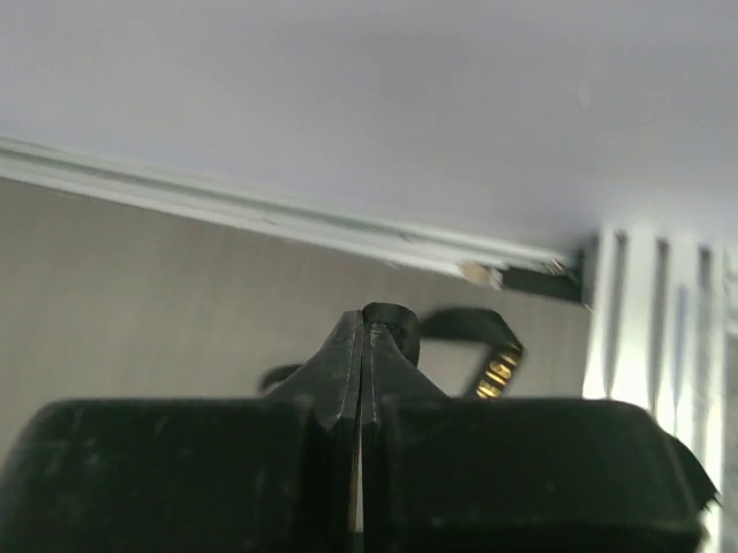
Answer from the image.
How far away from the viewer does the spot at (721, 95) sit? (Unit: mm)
213 millimeters.
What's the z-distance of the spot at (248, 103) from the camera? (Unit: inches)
11.5 inches.
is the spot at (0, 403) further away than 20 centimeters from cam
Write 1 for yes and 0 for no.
1
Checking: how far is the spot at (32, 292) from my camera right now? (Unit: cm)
36.8 centimeters.
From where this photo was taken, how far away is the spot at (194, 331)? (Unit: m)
0.342 meters.
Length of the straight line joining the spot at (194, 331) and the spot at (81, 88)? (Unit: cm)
19.0 centimeters.
